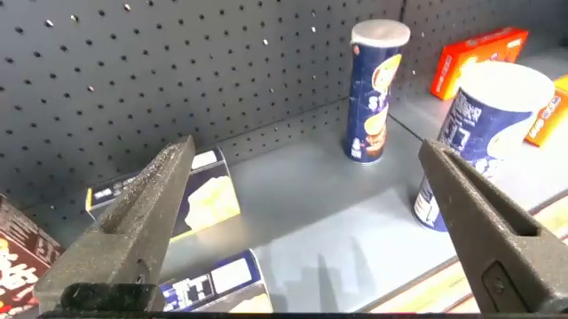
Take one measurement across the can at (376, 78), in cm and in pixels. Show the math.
Physical size ≈ 20.9 cm
Edge pixels: (370, 162), (381, 20)
Apparent size = √((381 − 370)² + (162 − 20)²) = 142 px
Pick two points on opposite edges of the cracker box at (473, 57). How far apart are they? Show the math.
Physical size ≈ 19.4 cm
Edge pixels: (433, 81), (521, 29)
Apparent size = √((521 − 433)² + (81 − 29)²) = 102 px
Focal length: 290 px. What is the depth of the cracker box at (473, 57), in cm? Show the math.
Depth = focal length × physical size / apparent size = 290 × 19.4 / 102 = 55.2 cm
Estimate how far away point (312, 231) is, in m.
0.391
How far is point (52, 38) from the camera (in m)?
0.286
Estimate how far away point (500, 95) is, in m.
0.251
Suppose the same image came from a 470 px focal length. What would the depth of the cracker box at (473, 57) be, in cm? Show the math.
Depth = focal length × physical size / apparent size = 470 × 19.4 / 102 = 89.4 cm
